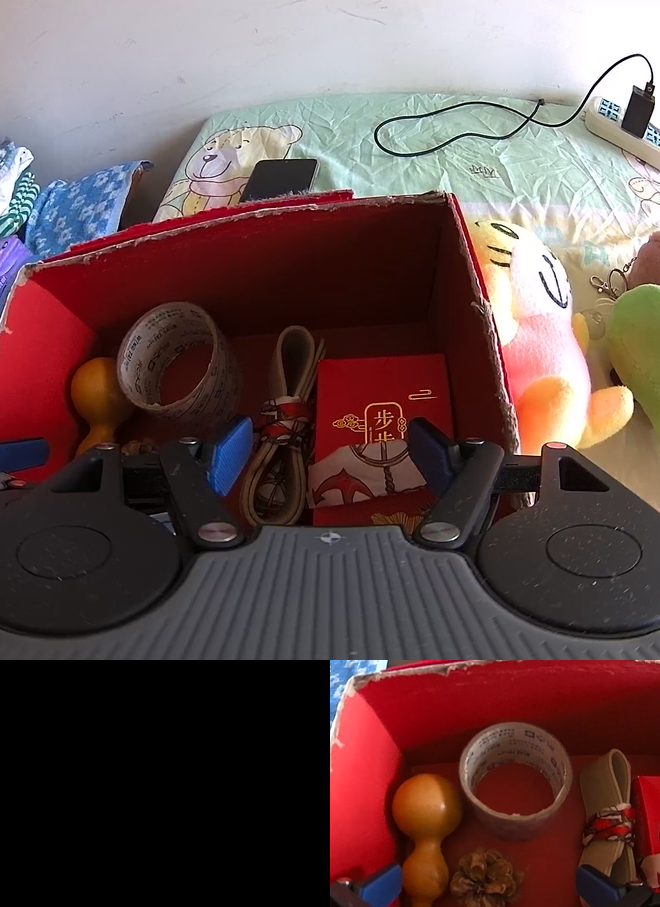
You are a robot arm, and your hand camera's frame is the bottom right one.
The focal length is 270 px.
Width-wise, the pine cone at <486, 880> comes in at 4.8 cm.
Along the camera's viewing axis, the gourd at <426, 835> is 19.5 cm out.
